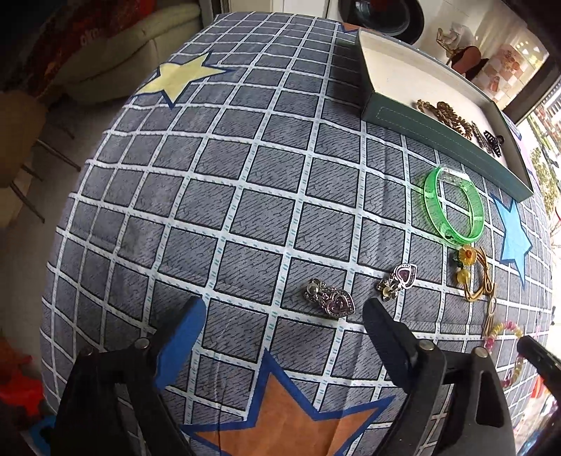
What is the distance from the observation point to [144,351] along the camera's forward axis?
0.214 feet

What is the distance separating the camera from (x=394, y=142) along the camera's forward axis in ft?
0.551

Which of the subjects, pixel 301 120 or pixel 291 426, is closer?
pixel 291 426

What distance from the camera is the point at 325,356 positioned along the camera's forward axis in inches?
4.83

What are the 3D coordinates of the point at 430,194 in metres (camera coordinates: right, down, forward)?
(0.122, -0.037, 0.147)

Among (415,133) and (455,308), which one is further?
(415,133)

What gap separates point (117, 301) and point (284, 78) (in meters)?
0.260

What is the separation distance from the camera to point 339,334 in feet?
0.412

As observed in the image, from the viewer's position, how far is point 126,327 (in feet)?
0.391

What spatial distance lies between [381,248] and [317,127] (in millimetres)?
112

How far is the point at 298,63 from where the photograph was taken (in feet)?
0.639

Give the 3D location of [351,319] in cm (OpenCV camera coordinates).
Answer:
(4.5, 5.2, 12.9)

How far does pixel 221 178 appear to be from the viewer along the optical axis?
0.150 metres

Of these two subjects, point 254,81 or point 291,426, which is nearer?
point 291,426

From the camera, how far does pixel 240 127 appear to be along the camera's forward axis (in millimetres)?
163

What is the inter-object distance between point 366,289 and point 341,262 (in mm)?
25

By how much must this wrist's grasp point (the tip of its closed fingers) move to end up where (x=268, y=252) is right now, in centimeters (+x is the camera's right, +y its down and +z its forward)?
(-0.9, -2.7, 0.7)

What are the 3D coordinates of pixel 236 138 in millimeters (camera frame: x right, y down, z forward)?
(-37, -82, 159)

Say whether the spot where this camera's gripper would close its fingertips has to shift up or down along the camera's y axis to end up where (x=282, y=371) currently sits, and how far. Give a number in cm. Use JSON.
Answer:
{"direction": "down", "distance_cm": 4.9}

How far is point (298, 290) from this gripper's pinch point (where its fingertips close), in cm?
1.1

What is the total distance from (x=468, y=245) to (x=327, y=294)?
0.138m

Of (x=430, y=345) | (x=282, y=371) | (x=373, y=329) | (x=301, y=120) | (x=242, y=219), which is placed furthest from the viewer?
(x=301, y=120)

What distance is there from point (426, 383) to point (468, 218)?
0.608 ft

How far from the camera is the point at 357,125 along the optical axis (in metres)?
0.170

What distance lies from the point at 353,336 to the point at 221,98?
0.233 meters

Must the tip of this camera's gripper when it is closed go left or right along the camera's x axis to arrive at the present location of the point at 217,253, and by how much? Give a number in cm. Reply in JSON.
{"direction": "left", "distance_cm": 4.2}

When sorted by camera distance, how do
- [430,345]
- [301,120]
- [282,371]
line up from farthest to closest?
[301,120] → [282,371] → [430,345]
